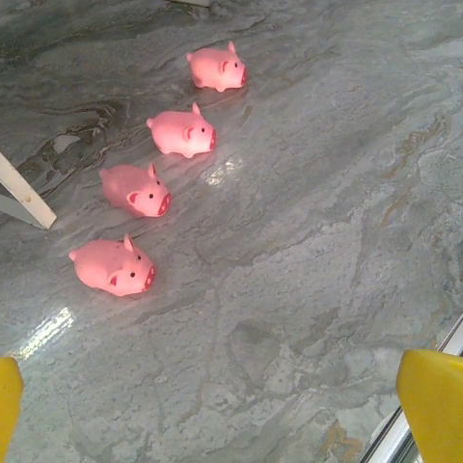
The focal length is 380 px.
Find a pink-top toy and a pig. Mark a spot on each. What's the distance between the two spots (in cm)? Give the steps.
Pink-top toy: at (218, 69), depth ≈ 30.0 cm
Pig: at (115, 267), depth ≈ 21.7 cm
Gap across the image ≈ 16.2 cm
Depth gap = 30.0 − 21.7 = 8.3 cm
Distance = √(gap across the image² + depth gap²) = √(16.2² + 8.3²) = 18.2 cm
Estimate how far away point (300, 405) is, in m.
0.19
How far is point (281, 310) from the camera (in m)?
0.22
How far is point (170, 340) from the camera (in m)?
0.22
